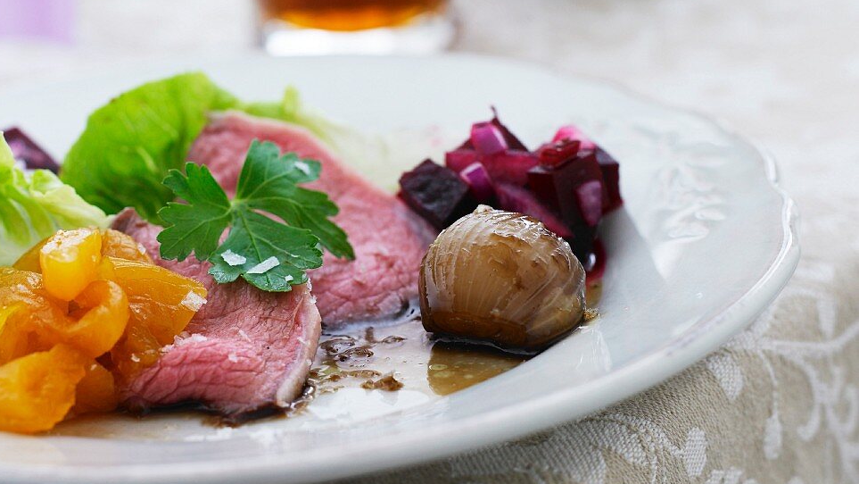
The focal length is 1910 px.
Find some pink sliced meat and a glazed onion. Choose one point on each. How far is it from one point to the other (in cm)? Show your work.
Pink sliced meat: at (357, 216), depth ≈ 55.6 cm
Glazed onion: at (502, 282), depth ≈ 48.7 cm
Gap across the image ≈ 4.0 cm
Depth gap = 55.6 − 48.7 = 6.9 cm
Total distance = √(gap across the image² + depth gap²) = √(4.0² + 6.9²) = 8.0 cm
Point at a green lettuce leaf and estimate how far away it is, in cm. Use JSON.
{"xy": [158, 138], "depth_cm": 57.3}
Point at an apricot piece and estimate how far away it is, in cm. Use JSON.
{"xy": [30, 390], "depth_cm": 45.3}
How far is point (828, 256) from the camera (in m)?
0.554
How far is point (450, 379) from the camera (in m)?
0.475
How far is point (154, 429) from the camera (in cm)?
46.0
